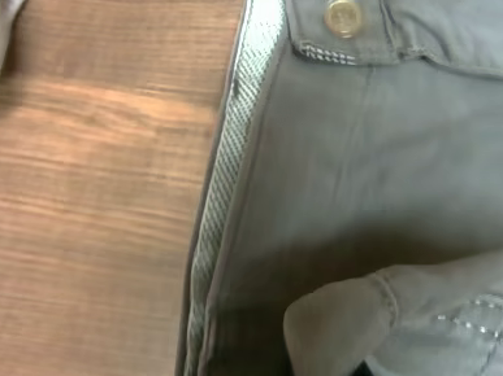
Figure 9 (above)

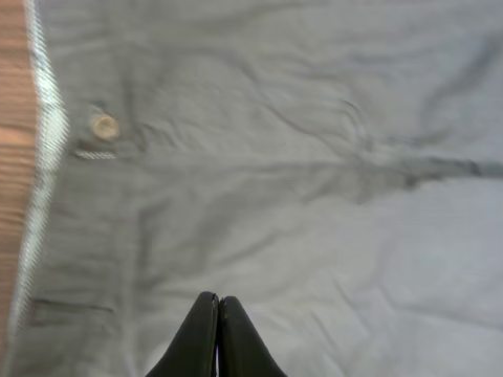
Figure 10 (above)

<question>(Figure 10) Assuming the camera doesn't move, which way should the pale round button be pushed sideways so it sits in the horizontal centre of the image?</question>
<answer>Right</answer>
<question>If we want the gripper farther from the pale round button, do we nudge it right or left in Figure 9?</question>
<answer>Left</answer>
